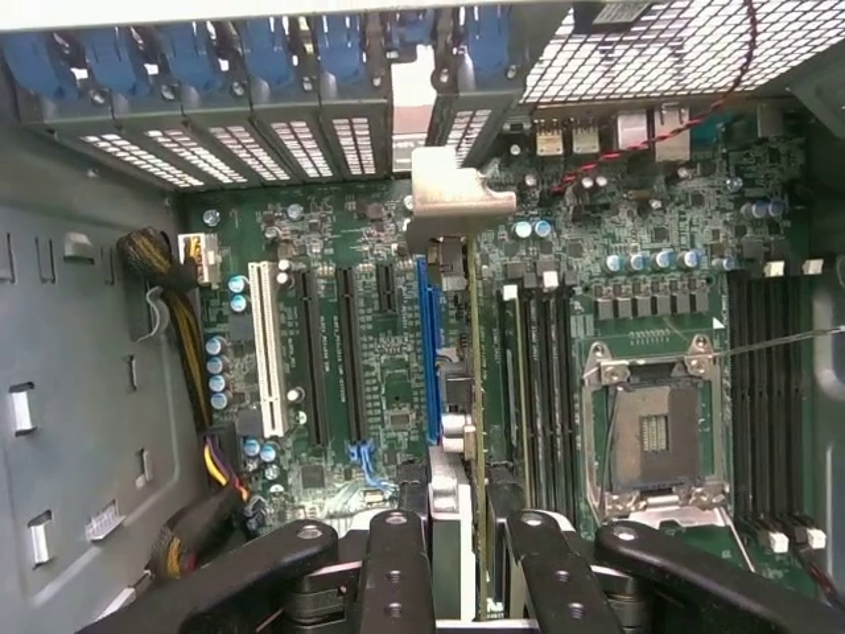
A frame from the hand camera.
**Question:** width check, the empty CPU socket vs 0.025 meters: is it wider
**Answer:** yes

